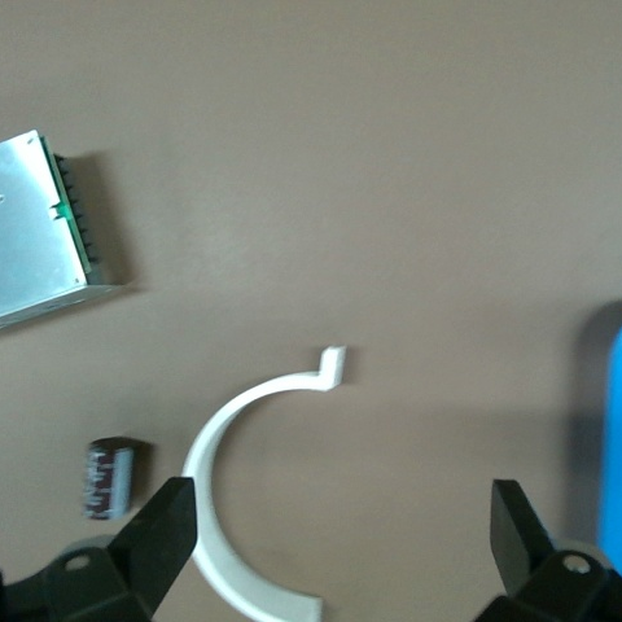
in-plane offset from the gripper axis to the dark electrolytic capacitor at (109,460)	159 millimeters left, 43 millimeters down
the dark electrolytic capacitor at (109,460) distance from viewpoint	317 millimeters
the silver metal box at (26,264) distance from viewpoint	302 millimeters
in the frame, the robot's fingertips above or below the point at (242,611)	above
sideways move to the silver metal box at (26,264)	201 millimeters left
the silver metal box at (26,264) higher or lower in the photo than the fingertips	higher
